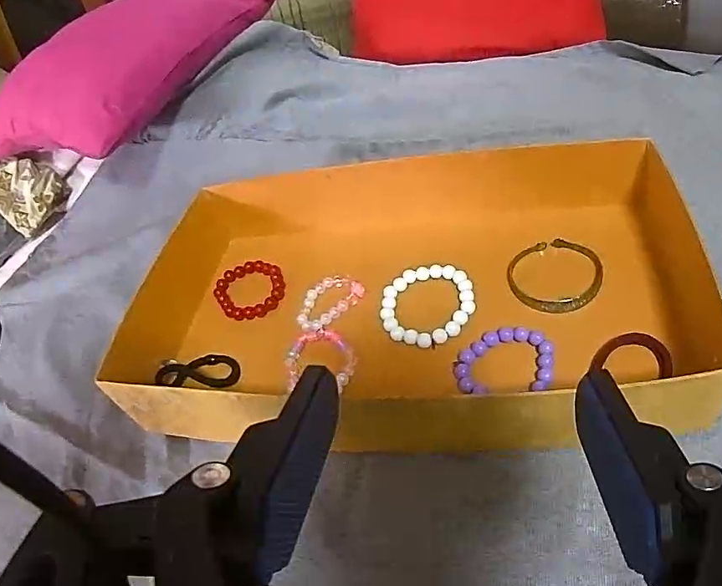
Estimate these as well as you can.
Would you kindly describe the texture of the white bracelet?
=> It is bumpy, being made up of a ring of round, smooth beads.
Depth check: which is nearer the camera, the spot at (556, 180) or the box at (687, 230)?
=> The box at (687, 230) is nearer.
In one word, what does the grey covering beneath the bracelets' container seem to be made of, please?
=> Fabric
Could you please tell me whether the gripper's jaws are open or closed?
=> The gripper's jaws are open.
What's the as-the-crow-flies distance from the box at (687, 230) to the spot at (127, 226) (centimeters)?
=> approx 54.3 cm
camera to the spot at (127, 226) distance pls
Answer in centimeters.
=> The spot at (127, 226) sits about 54.3 cm away.
